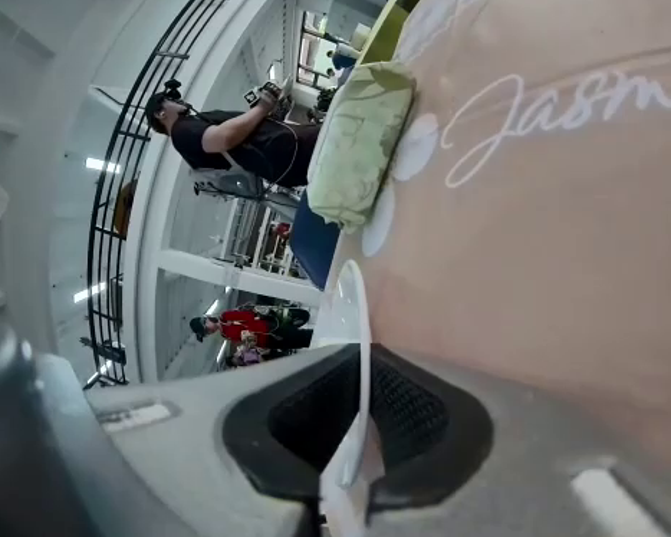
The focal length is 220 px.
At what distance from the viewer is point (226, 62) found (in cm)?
192.6

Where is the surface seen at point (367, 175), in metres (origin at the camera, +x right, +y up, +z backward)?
(0.026, 0.078, -0.170)

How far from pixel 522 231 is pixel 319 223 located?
67.5 centimetres

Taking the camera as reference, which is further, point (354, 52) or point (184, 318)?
point (184, 318)

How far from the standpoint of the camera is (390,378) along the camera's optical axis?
3.49 inches

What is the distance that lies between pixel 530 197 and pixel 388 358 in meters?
0.087

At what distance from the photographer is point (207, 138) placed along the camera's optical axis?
2.340ft

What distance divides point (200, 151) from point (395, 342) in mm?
997

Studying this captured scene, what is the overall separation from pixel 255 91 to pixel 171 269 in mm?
2456

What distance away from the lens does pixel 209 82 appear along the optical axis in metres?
1.939

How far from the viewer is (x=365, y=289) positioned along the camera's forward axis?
175 mm

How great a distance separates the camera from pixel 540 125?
47 millimetres

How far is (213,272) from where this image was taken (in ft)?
8.195

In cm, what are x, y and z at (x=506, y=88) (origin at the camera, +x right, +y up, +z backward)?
(7.7, 8.2, -6.0)

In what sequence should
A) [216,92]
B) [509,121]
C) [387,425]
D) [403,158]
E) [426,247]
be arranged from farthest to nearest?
[216,92] → [403,158] → [426,247] → [387,425] → [509,121]

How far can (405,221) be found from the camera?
0.440 feet

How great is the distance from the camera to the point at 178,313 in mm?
3388

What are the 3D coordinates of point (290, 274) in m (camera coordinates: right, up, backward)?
(-0.589, -0.090, -2.902)

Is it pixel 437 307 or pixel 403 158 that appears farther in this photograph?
pixel 403 158

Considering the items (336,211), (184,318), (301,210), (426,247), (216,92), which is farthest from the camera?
(184,318)

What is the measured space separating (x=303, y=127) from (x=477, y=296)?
0.963m

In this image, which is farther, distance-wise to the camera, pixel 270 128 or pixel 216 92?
pixel 216 92

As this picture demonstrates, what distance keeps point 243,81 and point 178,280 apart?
335.6 centimetres
